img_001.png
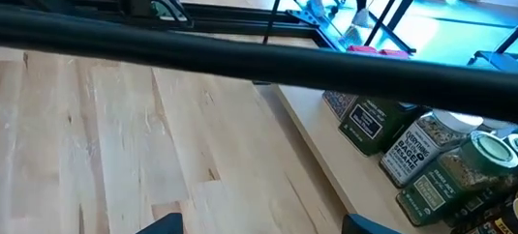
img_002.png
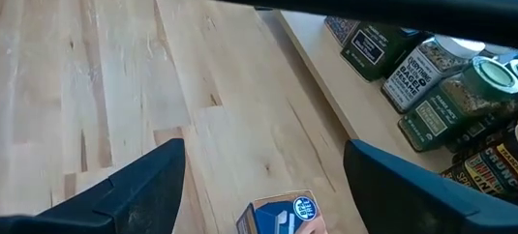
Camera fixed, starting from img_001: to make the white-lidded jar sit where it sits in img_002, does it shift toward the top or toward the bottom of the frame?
toward the top
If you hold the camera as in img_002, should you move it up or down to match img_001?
up
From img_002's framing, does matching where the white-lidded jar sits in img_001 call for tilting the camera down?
no
